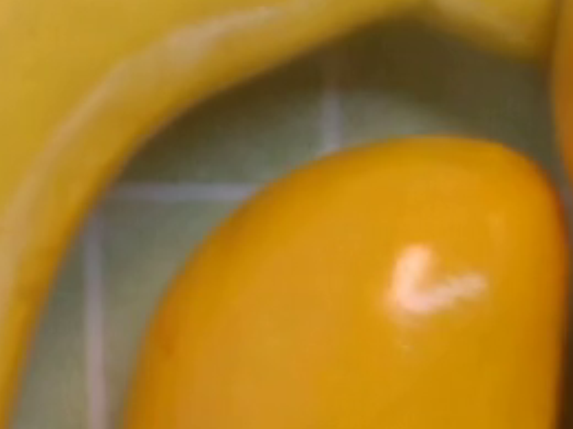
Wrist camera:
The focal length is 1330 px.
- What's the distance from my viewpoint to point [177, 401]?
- 0.180 m
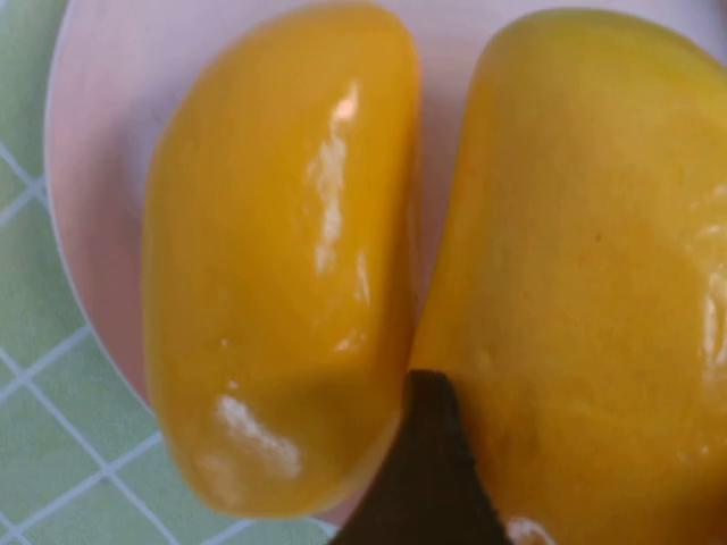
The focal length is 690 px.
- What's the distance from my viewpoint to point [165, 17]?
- 0.171 m
